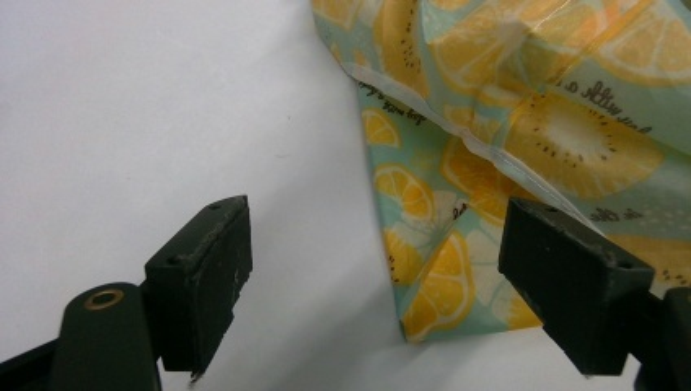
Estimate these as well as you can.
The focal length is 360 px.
Can you tell how far the surface at (424, 214) is from the camera, in inches? I'd say 6.0 inches.
Along the viewing direction, how far away is the pale green ground @ (492, 131), in inches? Maybe 4.7 inches.
State how much farther from the camera the surface at (496, 235) is than the surface at (571, 289). Report lengths in inches. Looks like 2.3 inches.
How far does the surface at (411, 215) lie from the point of view of this shot, in inches? About 6.0 inches.
Looking at this photo, what's the depth of the surface at (139, 199), in inches? Somewhere near 6.3 inches.
Distance, the surface at (356, 157) to the pale green ground @ (492, 131), in inches? Just about 2.6 inches.
